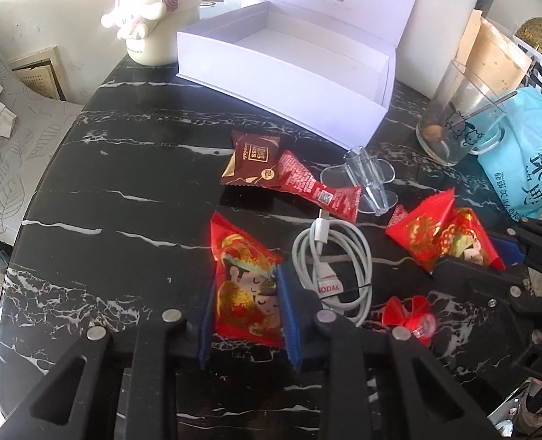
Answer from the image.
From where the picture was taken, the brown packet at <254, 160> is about 183 mm away.
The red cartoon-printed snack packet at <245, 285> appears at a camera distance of 110 mm.
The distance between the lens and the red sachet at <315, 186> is 185 mm.
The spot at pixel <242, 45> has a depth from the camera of 292 mm.
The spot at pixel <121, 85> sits 222 mm from the camera.
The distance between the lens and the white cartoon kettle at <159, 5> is 154 mm.
